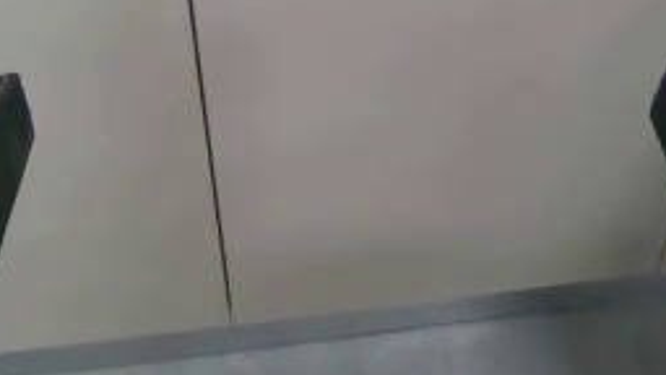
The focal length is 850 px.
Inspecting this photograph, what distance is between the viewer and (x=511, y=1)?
1.920 feet

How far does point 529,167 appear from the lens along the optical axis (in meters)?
0.70

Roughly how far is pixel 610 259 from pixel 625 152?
0.438ft

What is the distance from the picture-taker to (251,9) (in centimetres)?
54.7

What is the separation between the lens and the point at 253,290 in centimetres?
74.6

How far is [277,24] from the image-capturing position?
56.0cm

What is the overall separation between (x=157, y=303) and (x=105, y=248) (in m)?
0.08

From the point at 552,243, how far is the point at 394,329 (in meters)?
0.20

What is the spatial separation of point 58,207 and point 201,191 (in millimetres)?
107

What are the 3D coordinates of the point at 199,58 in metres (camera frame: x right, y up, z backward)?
(-0.092, 0.087, -0.567)

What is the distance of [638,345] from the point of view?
0.90 metres

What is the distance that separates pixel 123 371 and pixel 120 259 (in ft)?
0.72

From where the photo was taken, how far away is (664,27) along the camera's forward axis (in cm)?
63.0

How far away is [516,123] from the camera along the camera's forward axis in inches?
26.21

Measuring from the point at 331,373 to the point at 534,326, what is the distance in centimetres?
21.8

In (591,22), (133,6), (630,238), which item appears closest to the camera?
(133,6)

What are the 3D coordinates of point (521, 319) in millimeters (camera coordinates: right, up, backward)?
(192, -134, -920)

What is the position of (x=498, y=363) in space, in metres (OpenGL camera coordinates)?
(0.161, -0.173, -0.885)

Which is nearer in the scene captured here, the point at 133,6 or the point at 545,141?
the point at 133,6

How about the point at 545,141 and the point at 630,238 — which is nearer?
the point at 545,141

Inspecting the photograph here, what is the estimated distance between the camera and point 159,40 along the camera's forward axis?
54.9 centimetres

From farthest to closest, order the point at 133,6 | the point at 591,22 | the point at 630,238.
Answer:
the point at 630,238
the point at 591,22
the point at 133,6

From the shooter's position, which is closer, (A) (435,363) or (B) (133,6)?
(B) (133,6)
